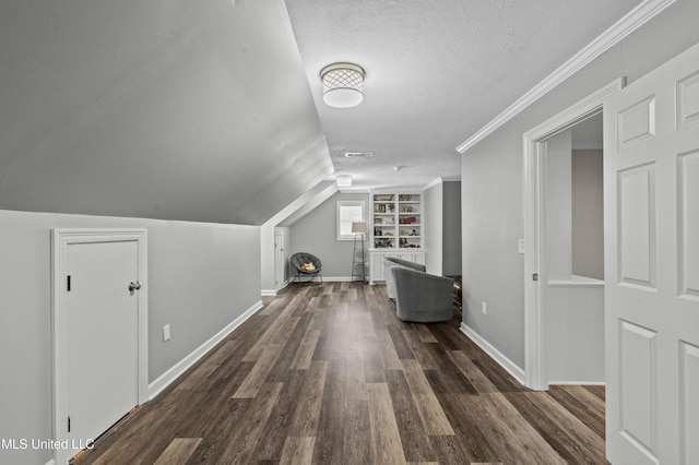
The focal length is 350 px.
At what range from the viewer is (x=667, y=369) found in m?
1.42

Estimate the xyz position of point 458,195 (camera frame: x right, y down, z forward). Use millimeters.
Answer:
(2061, -694, 6547)

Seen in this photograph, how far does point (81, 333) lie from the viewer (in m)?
1.86

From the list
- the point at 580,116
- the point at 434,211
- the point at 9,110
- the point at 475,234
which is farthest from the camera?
the point at 434,211

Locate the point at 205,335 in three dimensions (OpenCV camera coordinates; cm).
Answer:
(-146, 105, 352)

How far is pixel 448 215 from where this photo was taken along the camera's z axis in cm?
656

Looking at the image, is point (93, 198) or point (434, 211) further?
point (434, 211)

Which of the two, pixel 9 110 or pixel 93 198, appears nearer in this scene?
pixel 9 110

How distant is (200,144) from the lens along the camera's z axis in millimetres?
2162

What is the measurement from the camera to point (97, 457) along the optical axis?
1837mm

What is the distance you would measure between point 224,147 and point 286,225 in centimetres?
570

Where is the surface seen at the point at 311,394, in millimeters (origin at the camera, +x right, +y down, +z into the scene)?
(-281, 1209, 2572)

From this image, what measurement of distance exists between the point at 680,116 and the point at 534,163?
4.21ft

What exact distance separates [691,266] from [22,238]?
2.79m

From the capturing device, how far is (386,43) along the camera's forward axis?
183 centimetres

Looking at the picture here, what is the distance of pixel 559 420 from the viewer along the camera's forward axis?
2203 mm

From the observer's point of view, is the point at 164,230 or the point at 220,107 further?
the point at 164,230

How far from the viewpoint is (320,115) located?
299cm

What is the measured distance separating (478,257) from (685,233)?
7.85 feet

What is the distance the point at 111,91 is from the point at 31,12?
0.39m

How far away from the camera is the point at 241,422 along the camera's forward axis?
219 centimetres

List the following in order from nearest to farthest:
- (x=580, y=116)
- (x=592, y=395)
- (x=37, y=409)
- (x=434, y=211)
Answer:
(x=37, y=409) → (x=580, y=116) → (x=592, y=395) → (x=434, y=211)

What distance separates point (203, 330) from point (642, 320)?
11.2ft
